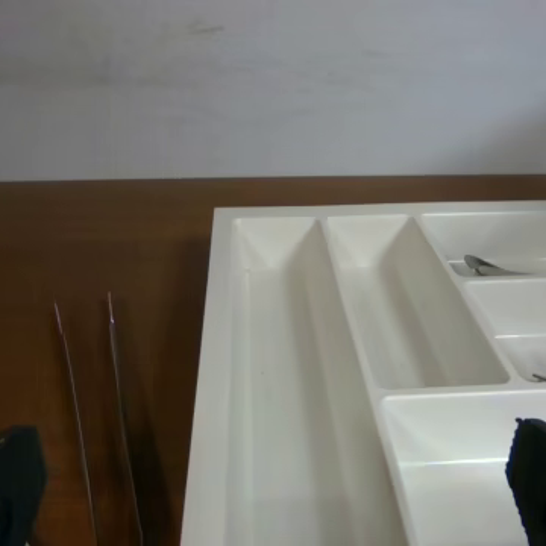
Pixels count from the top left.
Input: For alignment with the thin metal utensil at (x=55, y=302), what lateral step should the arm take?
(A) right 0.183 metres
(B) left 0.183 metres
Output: B
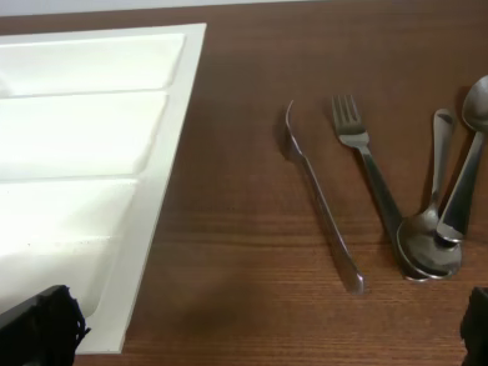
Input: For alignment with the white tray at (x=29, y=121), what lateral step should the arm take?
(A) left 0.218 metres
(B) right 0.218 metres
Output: A
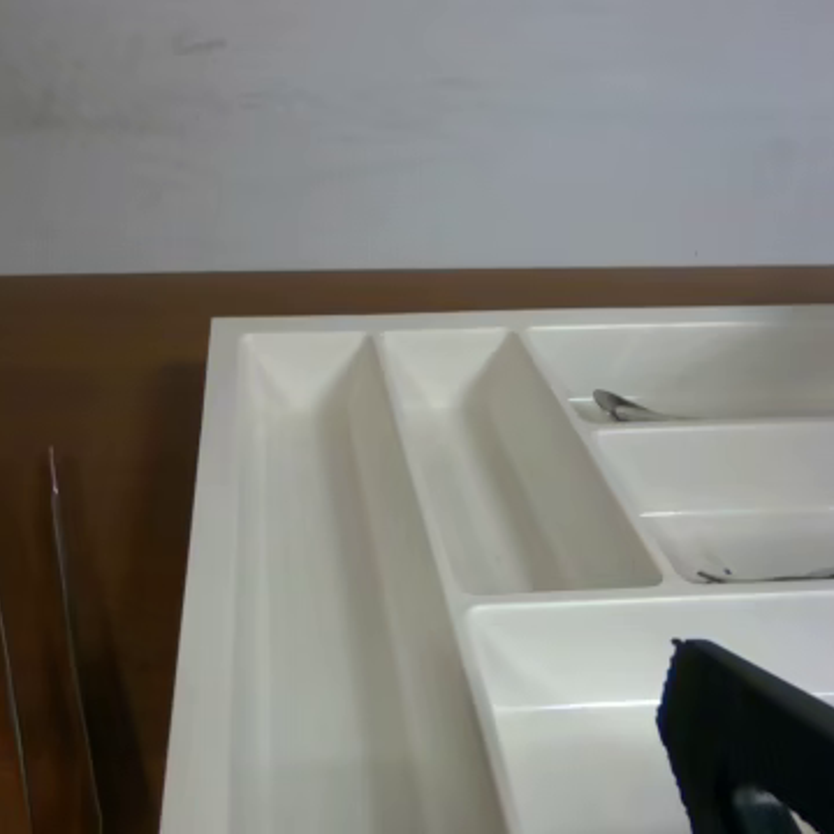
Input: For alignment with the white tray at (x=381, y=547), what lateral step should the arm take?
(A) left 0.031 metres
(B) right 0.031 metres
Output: B
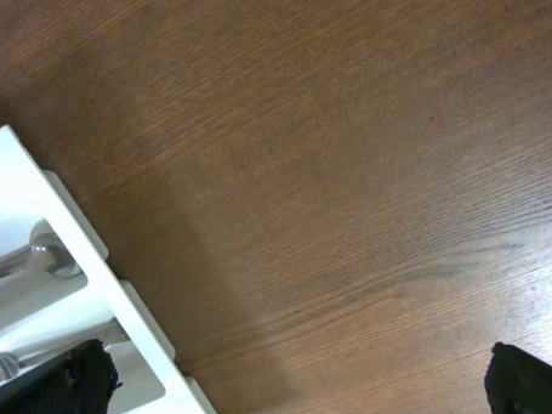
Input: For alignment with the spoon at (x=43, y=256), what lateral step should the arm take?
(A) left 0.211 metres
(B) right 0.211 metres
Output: A
